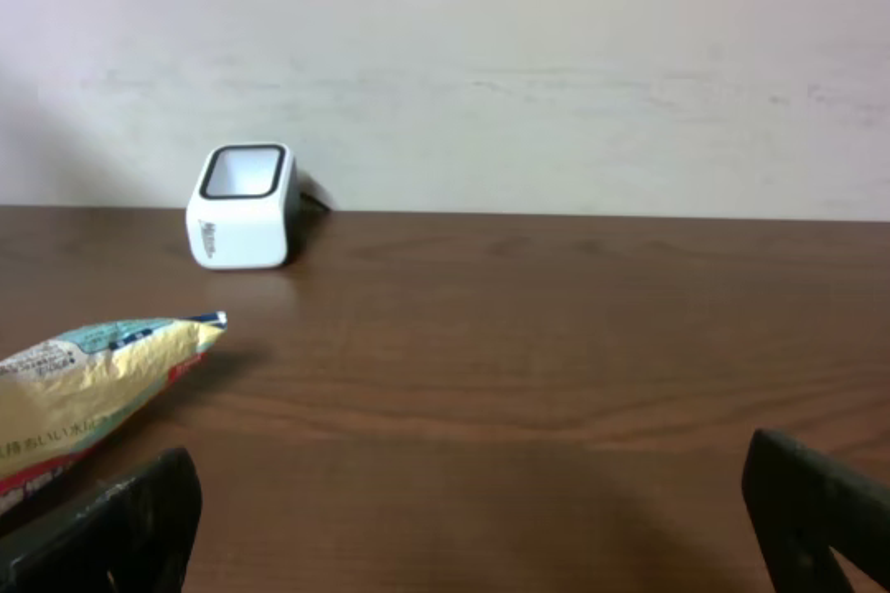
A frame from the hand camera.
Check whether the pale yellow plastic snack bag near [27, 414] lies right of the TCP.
No
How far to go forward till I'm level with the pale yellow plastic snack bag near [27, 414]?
It's 0.129 meters.
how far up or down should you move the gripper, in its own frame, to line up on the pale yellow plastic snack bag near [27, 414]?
Move the gripper 0.083 meters down.
